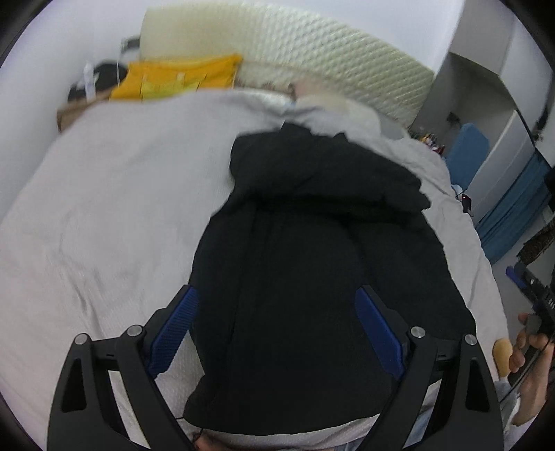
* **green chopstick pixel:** Not found.
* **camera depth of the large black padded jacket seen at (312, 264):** 29.7 cm.
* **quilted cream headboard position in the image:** (312, 49)
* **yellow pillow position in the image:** (177, 80)
